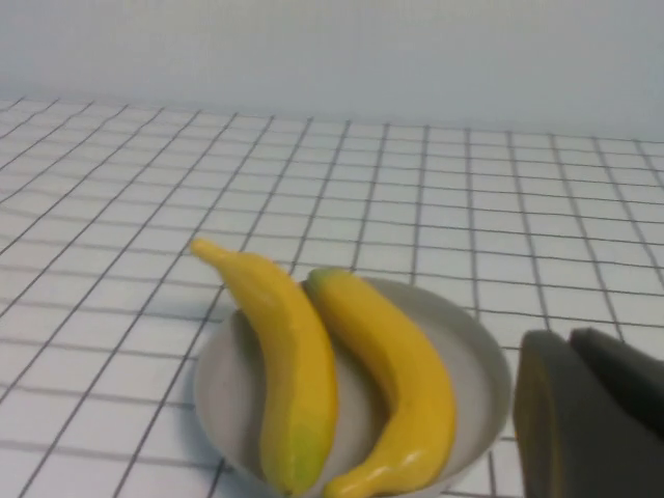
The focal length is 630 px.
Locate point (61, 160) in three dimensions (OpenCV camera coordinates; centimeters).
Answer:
(-28.7, -10.9, 67.8)

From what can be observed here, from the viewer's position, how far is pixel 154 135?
0.741 m

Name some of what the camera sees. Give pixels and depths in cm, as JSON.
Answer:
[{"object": "grey plate", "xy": [472, 348], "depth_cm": 39.8}]

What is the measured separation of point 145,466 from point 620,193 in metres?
0.509

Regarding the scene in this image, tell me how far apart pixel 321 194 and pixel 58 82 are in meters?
0.419

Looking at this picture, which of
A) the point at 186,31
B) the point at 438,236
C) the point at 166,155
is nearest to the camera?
the point at 438,236

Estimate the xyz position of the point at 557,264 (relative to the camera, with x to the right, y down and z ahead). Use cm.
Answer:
(18.5, 0.1, 51.4)

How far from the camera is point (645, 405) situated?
9.2cm

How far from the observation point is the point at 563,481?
0.079 meters

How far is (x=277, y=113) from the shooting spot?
2.596 ft

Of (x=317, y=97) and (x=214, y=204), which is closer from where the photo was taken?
(x=214, y=204)

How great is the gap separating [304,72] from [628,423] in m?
0.716

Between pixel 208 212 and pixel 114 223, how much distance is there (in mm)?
82

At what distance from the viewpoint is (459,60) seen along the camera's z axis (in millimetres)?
719

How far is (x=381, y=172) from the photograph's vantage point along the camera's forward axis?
66.2 cm

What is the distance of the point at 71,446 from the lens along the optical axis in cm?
35.4

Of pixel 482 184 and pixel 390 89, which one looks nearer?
pixel 482 184

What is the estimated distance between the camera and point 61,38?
30.43 inches
